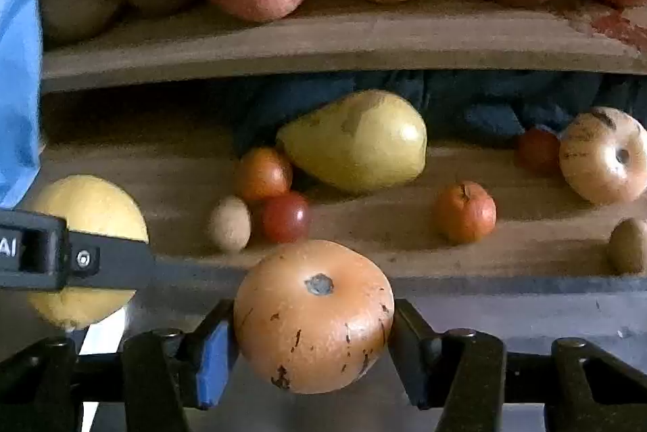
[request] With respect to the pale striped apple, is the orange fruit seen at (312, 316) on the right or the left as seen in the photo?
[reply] left
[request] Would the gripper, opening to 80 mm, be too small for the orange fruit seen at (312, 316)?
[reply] no
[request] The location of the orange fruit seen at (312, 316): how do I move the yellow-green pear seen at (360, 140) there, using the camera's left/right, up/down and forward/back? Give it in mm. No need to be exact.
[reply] left by 22 mm, down by 54 mm, back by 115 mm
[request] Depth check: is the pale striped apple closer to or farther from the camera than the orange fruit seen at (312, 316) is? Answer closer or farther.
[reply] farther
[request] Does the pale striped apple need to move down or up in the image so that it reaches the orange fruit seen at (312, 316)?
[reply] down
